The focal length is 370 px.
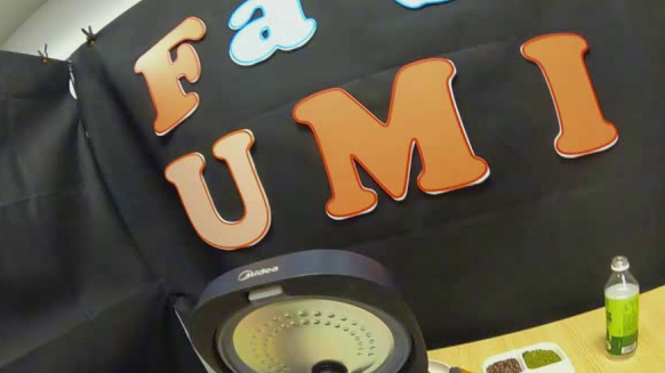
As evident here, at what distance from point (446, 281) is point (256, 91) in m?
0.663

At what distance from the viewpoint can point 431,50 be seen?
68.9cm

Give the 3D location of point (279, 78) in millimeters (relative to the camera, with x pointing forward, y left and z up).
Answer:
(825, 126, 293)

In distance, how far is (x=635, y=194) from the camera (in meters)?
0.584

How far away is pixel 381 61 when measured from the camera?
0.728 meters

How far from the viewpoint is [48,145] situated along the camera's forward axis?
0.857 meters

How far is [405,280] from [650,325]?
1.815ft

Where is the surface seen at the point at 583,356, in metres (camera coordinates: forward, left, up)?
(0.467, -0.448, -0.331)

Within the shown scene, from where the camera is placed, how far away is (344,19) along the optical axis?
761 mm

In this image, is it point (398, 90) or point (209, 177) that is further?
point (209, 177)

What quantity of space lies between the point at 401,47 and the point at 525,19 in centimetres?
28.2

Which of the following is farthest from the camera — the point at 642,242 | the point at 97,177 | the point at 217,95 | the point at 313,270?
the point at 97,177

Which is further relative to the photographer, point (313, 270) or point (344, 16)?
point (344, 16)

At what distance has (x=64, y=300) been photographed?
693mm

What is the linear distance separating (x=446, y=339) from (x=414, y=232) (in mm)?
302

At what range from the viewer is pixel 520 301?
680 millimetres

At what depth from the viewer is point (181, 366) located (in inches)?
36.29

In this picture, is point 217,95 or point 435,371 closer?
point 435,371

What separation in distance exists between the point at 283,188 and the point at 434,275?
16.01 inches

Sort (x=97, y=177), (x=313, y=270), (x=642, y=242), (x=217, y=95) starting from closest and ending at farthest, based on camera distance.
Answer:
(x=313, y=270) → (x=642, y=242) → (x=217, y=95) → (x=97, y=177)

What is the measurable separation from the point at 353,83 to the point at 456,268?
1.628 ft

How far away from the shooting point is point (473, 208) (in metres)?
0.696

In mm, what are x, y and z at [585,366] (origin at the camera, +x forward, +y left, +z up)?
(435, -431, -335)
